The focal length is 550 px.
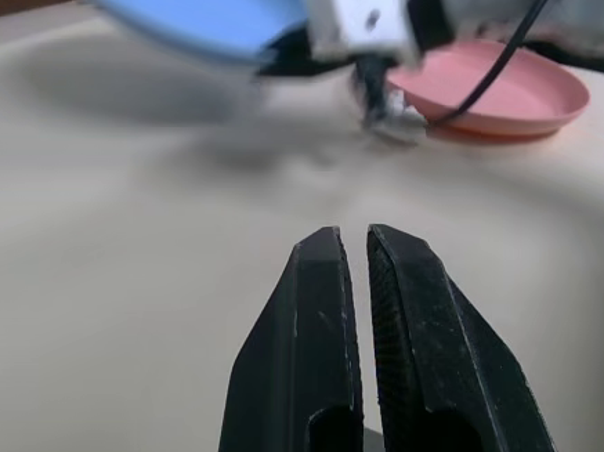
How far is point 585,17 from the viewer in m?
0.282

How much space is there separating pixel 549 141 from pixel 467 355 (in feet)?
1.401

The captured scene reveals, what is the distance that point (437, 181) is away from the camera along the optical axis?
0.369m

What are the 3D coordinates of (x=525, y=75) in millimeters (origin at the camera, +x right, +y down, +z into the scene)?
(223, -151, 535)

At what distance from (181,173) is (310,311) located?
0.291m

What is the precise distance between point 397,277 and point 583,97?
47.2 cm

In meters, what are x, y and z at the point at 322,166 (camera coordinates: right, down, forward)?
(0.014, -0.041, 0.369)

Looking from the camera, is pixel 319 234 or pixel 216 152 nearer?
pixel 319 234

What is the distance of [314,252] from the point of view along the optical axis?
8.3 cm

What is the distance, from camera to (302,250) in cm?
8.5

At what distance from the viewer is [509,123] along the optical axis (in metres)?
0.401

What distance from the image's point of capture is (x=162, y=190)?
1.090 feet

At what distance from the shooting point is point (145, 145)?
1.214 ft

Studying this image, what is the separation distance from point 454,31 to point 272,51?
0.362 feet

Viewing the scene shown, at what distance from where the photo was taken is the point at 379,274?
85mm

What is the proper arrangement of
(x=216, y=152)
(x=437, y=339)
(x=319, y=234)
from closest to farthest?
(x=437, y=339)
(x=319, y=234)
(x=216, y=152)

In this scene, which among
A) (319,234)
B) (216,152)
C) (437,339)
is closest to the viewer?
(437,339)

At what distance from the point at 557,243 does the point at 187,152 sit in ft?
0.796

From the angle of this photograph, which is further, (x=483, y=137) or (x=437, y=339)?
(x=483, y=137)

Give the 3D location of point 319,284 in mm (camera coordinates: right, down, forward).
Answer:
(2, 8, 75)

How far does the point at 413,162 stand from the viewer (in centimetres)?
38.6

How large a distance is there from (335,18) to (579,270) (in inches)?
7.79

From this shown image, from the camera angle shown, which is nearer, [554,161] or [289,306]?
[289,306]
